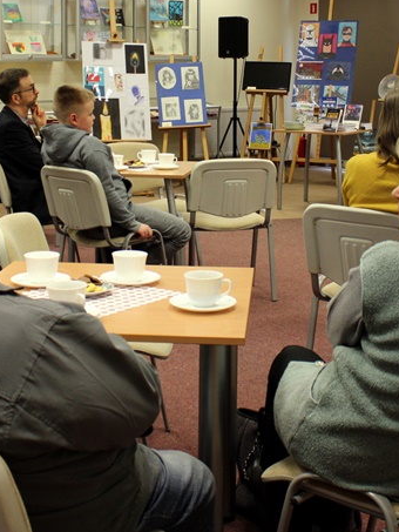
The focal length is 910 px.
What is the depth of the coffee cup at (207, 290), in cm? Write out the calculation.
Edges: (185, 288), (229, 288)
True span ≈ 11.5 cm
Apparent span = 229 − 185 = 44 px
Distance = focal length × true span / apparent span = 910 × 11.5 / 44 = 237.8 cm
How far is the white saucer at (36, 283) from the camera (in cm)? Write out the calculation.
Edges: (10, 280), (70, 279)
True span ≈ 17.2 cm
Apparent span = √((70 − 10)² + (280 − 279)²) = 60 px
Distance = focal length × true span / apparent span = 910 × 17.2 / 60 = 260.9 cm
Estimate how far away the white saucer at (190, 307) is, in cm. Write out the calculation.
Edges: (168, 302), (236, 304)
True span ≈ 17.8 cm
Apparent span = √((236 − 168)² + (304 − 302)²) = 68 px
Distance = focal length × true span / apparent span = 910 × 17.8 / 68 = 238.2 cm
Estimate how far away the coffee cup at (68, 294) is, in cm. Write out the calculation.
Edges: (45, 286), (85, 295)
True span ≈ 10.4 cm
Apparent span = √((85 − 45)² + (295 − 286)²) = 41 px
Distance = focal length × true span / apparent span = 910 × 10.4 / 41 = 230.8 cm
